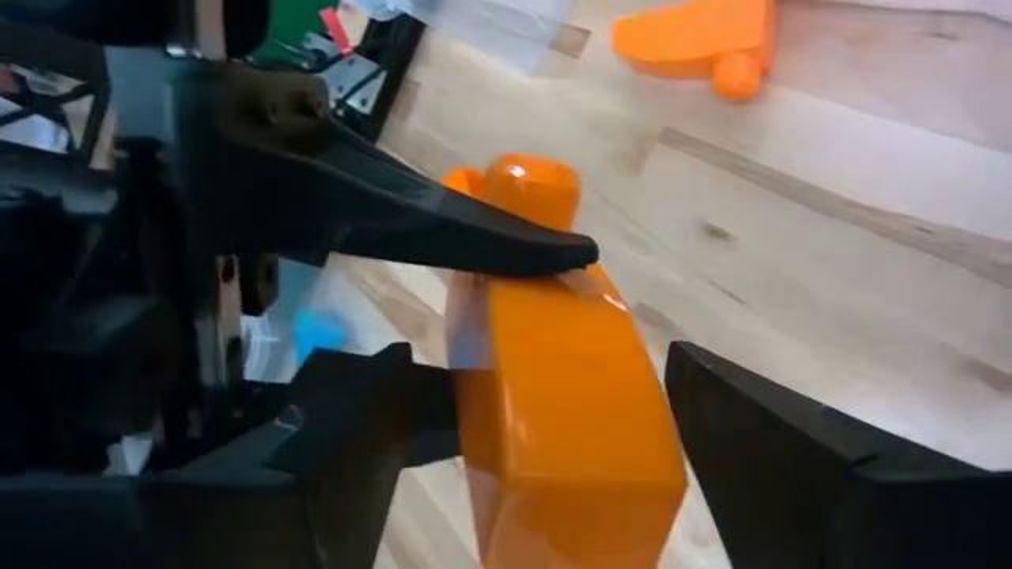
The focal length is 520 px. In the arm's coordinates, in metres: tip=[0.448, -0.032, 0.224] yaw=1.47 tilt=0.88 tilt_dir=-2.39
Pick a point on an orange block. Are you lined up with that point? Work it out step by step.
Orange block: pixel (704, 38)
Spot straight below the gripper: (553, 368)
Error right in the picture ≈ -0.031 m (measured in the arm's xy plane; from this camera angle, the point appears right of the landing spot)
Error up in the picture ≈ 0.194 m
Picture right, in the arm's axes = (cos(yaw), sin(yaw)) = (cos(1.47), sin(1.47)) = (0.101, 0.995)
Picture up, in the arm's axes = (-sin(yaw), cos(yaw)) = (-0.995, 0.101)
Move = error right × picture right + error up × picture up = -0.031 × (0.101, 0.995) + 0.194 × (-0.995, 0.101) = (-0.196, -0.011) m
Target = tip + move = (0.448, -0.032) + (-0.196, -0.011) = (0.252, -0.043) m
Length of the move = √((-0.196)² + (-0.011)²) = 0.196 m
Lined up (within 0.02 m)? 0.196 ≥ 0.02, so no
